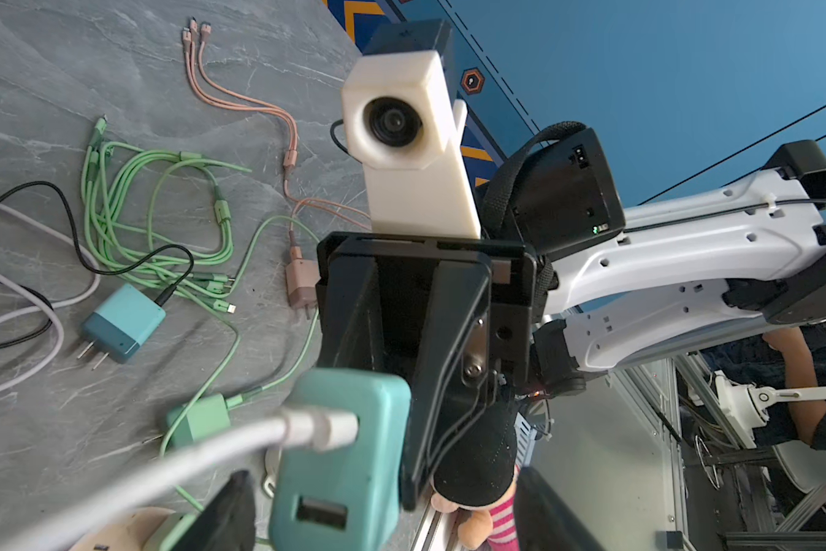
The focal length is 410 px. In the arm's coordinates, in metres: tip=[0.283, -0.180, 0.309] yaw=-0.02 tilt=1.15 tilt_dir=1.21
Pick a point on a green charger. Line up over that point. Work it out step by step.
Green charger: at (338, 505)
Spot straight below the gripper: (381, 495)
Gap right in the picture ≈ -0.008 m
Gap up in the picture ≈ -0.002 m
Picture right, in the arm's axes = (cos(yaw), sin(yaw)) = (cos(-0.02), sin(-0.02)) = (1.000, -0.020)
Picture up, in the arm's axes = (-sin(yaw), cos(yaw)) = (0.020, 1.000)
Move = gap right * picture right + gap up * picture up = -0.008 * (1.000, -0.020) + (-0.002) * (0.020, 1.000) = (-0.008, -0.002) m
Target = tip + move = (0.283, -0.180) + (-0.008, -0.002) = (0.275, -0.182) m
Distance to move = sqrt((-0.008)^2 + (-0.002)^2) = 0.008 m
Lined up before the move (within 0.02 m)? 0.008 < 0.02, so yes
